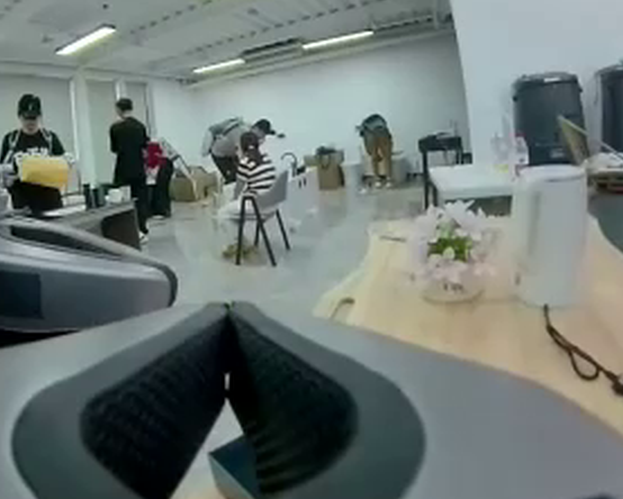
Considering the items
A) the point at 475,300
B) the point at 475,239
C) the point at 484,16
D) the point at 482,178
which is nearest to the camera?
the point at 475,239

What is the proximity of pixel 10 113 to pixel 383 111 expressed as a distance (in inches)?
206.04

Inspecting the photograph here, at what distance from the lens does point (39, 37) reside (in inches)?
108.24

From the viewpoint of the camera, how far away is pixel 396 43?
13.538ft

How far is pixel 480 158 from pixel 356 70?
2327 millimetres

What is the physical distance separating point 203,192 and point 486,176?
3645mm

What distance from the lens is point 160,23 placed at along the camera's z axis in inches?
129.24

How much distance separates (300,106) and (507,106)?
2631 mm

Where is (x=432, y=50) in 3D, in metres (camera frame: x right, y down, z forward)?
(1.821, -2.600, 4.178)

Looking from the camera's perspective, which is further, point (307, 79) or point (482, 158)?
point (307, 79)

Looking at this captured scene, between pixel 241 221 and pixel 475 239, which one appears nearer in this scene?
pixel 475 239

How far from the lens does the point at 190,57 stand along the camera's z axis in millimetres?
3740

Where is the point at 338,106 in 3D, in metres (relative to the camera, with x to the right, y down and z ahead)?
(0.426, -1.892, 4.381)

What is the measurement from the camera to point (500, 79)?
8.433ft

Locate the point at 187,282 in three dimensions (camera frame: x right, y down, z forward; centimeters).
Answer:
(-100.0, 30.4, 276.2)

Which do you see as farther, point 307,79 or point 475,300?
point 307,79

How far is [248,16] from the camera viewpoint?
3.48 metres

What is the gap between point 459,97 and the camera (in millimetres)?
4399

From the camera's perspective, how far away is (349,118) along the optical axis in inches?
175.02

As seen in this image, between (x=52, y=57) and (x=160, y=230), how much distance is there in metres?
2.91

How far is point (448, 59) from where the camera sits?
4.23 metres

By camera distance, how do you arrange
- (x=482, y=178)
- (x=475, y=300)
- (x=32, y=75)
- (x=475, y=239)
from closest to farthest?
1. (x=475, y=239)
2. (x=475, y=300)
3. (x=482, y=178)
4. (x=32, y=75)

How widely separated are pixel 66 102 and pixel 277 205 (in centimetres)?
349.9
